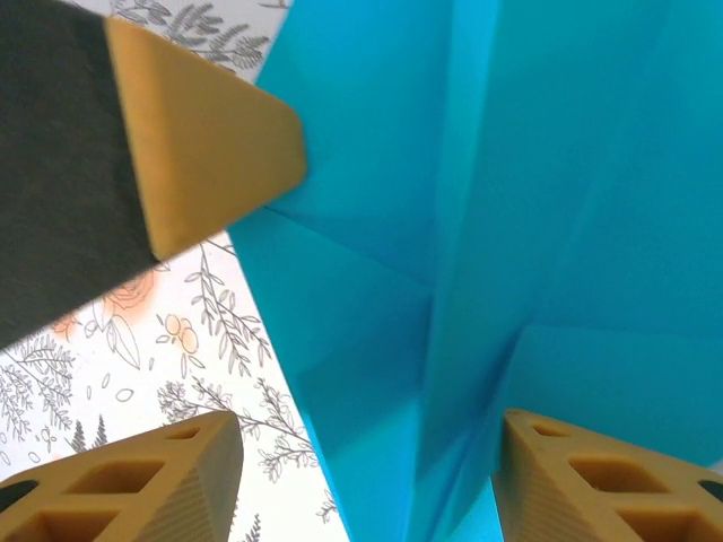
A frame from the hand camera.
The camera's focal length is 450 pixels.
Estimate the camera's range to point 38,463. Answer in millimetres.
228 millimetres

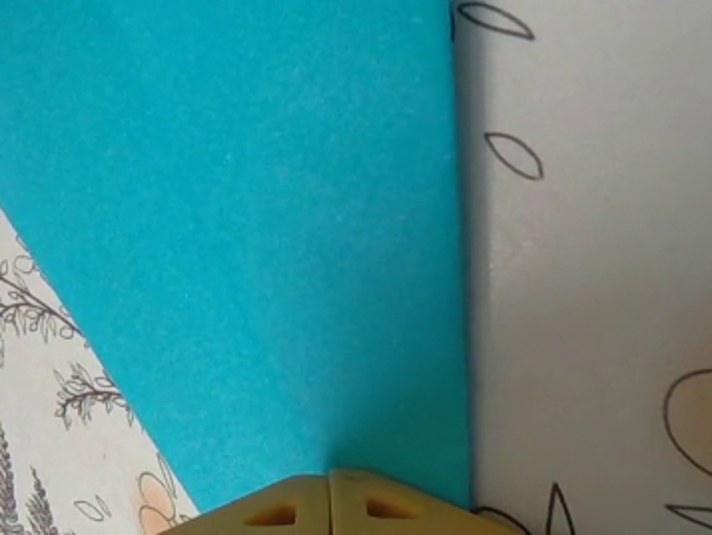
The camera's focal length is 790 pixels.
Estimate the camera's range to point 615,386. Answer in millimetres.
68 millimetres

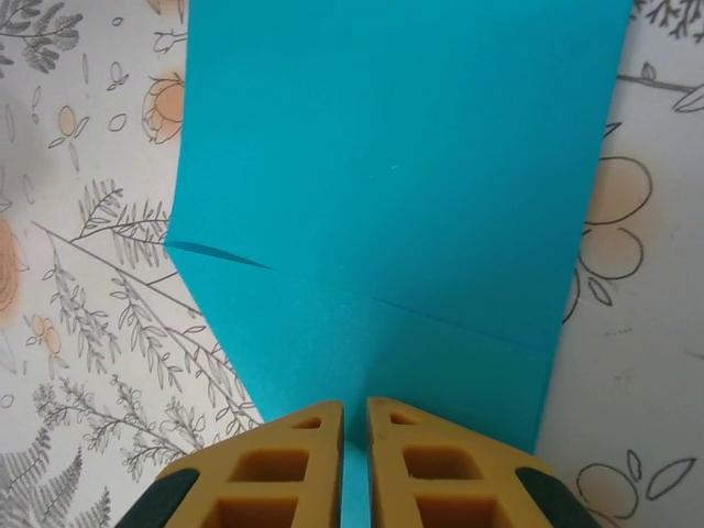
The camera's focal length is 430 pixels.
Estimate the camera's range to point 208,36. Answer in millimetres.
106 millimetres

